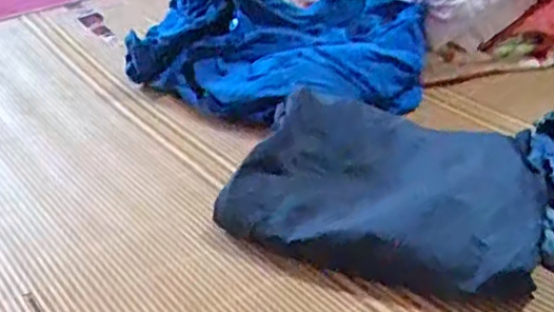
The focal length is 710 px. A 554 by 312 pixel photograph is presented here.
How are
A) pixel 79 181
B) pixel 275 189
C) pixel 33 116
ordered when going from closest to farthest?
pixel 275 189 → pixel 79 181 → pixel 33 116

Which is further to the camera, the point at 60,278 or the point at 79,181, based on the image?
the point at 79,181

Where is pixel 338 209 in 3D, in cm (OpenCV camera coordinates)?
(5.8, 5.0, 67.0)

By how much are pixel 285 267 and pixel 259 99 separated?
265 mm

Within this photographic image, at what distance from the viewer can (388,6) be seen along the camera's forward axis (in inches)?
39.09

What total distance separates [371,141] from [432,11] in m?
0.30

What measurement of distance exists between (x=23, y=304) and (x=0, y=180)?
0.696ft

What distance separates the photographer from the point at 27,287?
0.61 m

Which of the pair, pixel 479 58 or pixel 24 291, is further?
pixel 479 58

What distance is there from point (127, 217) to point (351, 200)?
23.1cm

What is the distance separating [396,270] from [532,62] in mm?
526

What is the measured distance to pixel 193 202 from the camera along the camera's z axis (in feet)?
2.46

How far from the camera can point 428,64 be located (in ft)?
3.29

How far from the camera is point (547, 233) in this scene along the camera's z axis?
640mm

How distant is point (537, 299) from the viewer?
60.2 cm

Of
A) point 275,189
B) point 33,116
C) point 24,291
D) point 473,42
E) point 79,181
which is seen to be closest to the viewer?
point 24,291

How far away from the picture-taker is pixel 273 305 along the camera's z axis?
0.62m

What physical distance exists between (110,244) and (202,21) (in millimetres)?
388

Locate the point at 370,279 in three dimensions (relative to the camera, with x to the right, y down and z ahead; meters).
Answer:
(0.084, 0.111, 0.642)

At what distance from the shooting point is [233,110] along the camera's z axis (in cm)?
87.7

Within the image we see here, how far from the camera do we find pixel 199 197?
75.6 centimetres

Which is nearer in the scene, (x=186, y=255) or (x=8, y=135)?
(x=186, y=255)

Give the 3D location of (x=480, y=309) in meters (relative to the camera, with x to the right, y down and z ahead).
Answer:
(0.169, 0.127, 0.597)
